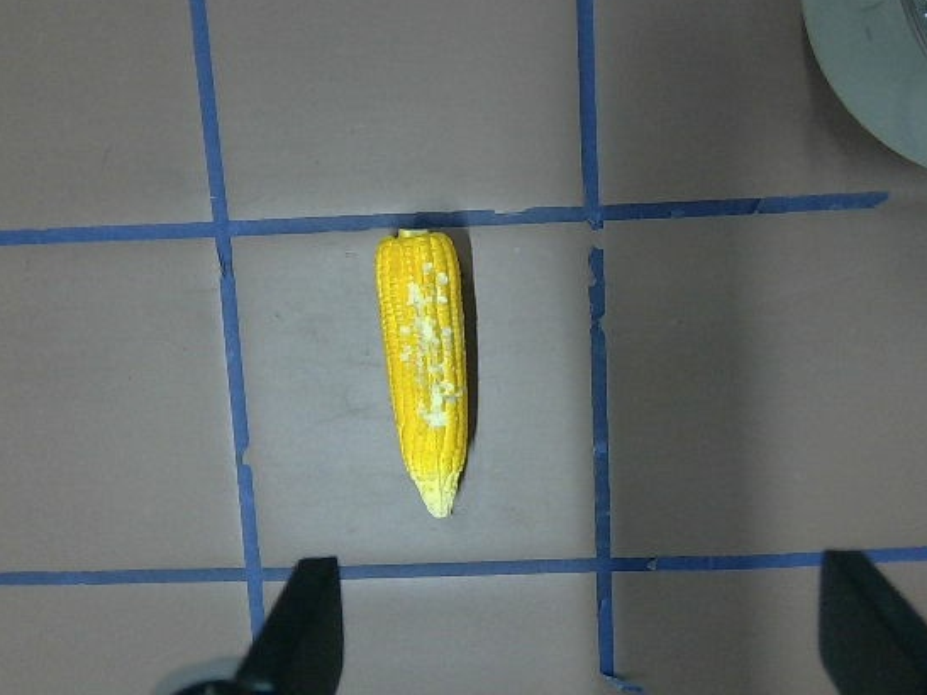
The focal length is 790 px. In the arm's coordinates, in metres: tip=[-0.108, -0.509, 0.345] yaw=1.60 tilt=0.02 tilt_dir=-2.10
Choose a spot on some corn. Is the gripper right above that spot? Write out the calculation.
Corn: at (419, 292)
Spot straight below the gripper: (546, 325)
Offset right in the picture: about -0.073 m
Offset up in the picture: about 0.028 m
Picture right, in the arm's axes = (cos(yaw), sin(yaw)) = (cos(1.60), sin(1.60)) = (-0.029, 1.000)
Picture up, in the arm's axes = (-sin(yaw), cos(yaw)) = (-1.000, -0.029)
Move = offset right * picture right + offset up * picture up = -0.073 * (-0.029, 1.000) + 0.028 * (-1.000, -0.029) = (-0.026, -0.074) m
Target = tip + move = (-0.108, -0.509) + (-0.026, -0.074) = (-0.134, -0.583) m
Distance to move = sqrt((-0.026)^2 + (-0.074)^2) = 0.078 m
Lined up (within 0.02 m)? 0.078 >= 0.02, so no
